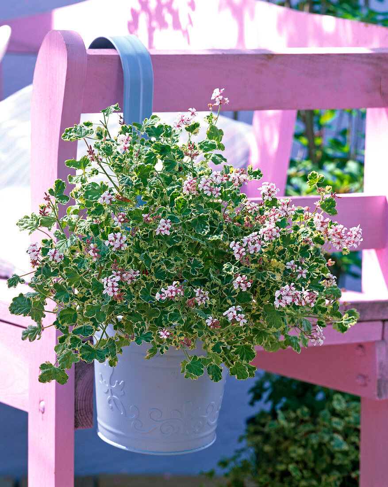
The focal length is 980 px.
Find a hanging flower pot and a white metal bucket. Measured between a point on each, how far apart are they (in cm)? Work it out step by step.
Hanging flower pot: pixel (174, 276), depth ≈ 121.1 cm
White metal bucket: pixel (155, 403), depth ≈ 131.4 cm
Difference in the image plane ≈ 17.8 cm
Depth difference = 131.4 - 121.1 = 10.3 cm
Distance = √(difference in the image plane² + depth difference²) = √(17.8² + 10.3²) = 20.6 cm
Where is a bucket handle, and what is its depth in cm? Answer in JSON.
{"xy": [132, 74], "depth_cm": 133.0}
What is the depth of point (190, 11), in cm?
192.7
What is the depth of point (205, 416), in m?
1.350
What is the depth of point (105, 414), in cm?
136.2
